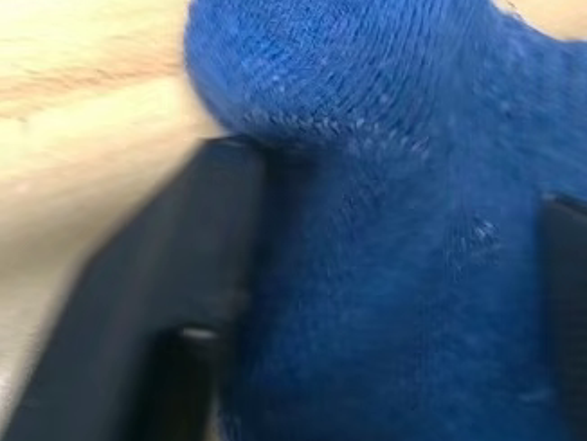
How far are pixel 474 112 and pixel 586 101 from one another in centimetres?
2.6

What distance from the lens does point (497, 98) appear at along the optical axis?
0.10 meters

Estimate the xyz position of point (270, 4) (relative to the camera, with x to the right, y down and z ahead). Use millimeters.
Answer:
(-3, -28, 91)

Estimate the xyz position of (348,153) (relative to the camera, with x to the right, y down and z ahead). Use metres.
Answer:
(0.007, -0.009, 0.092)

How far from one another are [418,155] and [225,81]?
2.7 cm

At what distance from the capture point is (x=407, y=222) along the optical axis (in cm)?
9.6

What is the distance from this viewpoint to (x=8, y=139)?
0.11m

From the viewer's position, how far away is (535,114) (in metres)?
0.11

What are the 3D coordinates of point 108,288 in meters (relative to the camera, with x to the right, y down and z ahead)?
(-0.018, 0.006, 0.071)

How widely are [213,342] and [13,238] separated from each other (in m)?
0.06

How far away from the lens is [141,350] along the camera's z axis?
0.06m

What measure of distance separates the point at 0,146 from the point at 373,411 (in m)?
0.07

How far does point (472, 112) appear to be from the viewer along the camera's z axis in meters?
0.10

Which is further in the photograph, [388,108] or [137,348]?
[388,108]

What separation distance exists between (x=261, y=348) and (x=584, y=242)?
4.3 cm

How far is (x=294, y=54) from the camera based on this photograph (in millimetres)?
88

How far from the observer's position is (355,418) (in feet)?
0.32

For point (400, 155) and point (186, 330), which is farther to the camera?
point (400, 155)

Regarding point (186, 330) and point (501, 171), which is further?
point (501, 171)

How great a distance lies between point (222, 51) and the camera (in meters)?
0.09
